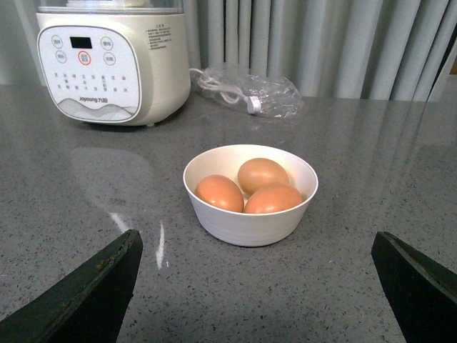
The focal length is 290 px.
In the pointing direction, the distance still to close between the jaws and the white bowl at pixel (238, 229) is 9 cm.
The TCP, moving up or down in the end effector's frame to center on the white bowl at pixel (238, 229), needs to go 7 cm down.
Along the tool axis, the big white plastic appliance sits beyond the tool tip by 32 cm.
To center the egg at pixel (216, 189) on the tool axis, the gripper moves 2 cm left and 6 cm down.
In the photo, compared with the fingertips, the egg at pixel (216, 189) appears higher.
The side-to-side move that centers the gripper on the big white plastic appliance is 16 cm left.
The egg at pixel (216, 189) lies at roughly 24 cm from the camera.
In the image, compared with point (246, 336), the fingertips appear higher.
